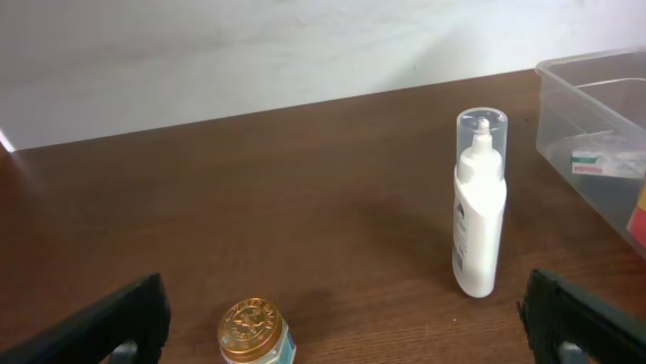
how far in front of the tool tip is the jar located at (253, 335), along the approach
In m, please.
0.079 meters.
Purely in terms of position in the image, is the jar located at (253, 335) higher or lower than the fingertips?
Lower.
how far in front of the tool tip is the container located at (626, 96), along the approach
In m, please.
0.324 meters.
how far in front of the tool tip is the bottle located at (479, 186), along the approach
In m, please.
0.125 meters.
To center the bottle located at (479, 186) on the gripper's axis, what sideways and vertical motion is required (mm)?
81 millimeters right, then 41 millimeters down.
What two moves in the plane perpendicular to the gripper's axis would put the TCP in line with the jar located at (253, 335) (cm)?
5.6 centimeters left, then 11.7 centimeters down.
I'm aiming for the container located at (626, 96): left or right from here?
Right.
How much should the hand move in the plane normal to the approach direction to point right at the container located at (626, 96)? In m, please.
0.307 meters right, then 0.042 meters down.
